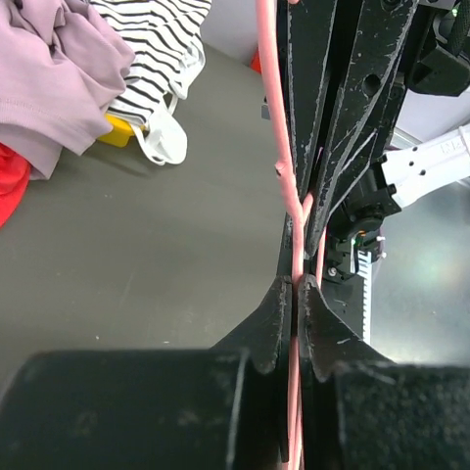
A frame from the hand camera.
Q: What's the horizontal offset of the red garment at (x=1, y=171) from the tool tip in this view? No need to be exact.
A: left by 0.30 metres
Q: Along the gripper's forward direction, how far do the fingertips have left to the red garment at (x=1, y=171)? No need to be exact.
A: roughly 0.22 metres
